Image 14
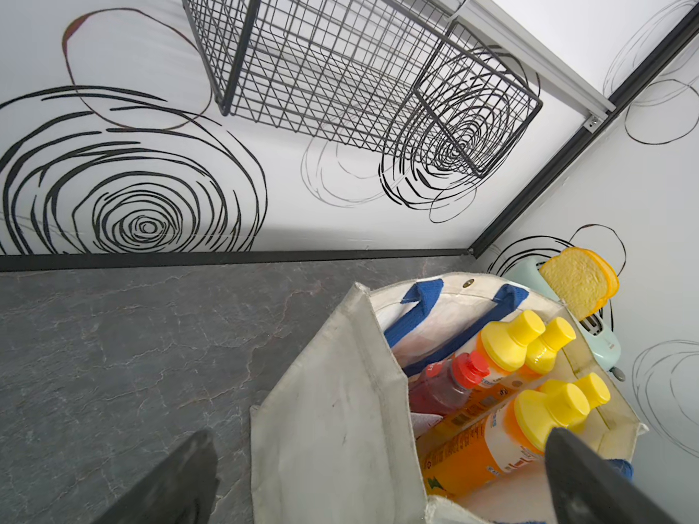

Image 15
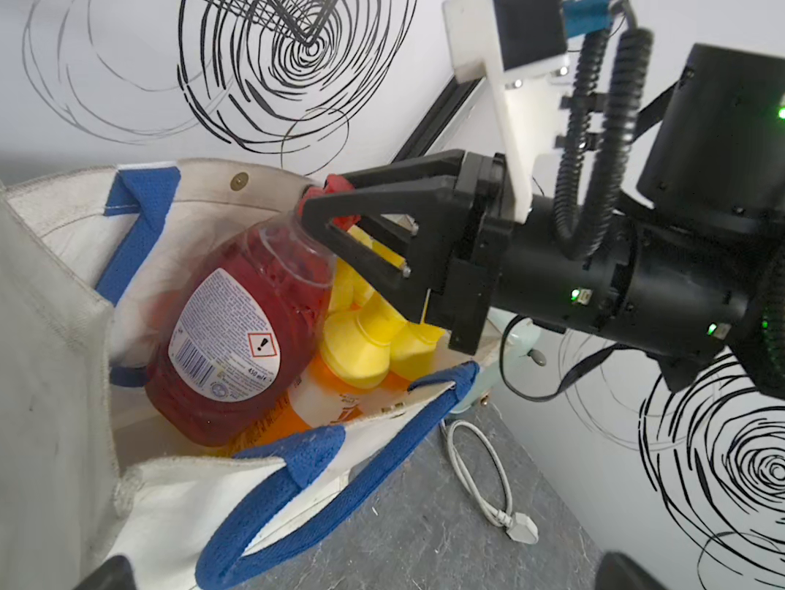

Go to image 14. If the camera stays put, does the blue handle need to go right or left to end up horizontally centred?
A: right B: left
B

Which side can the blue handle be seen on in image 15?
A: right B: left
B

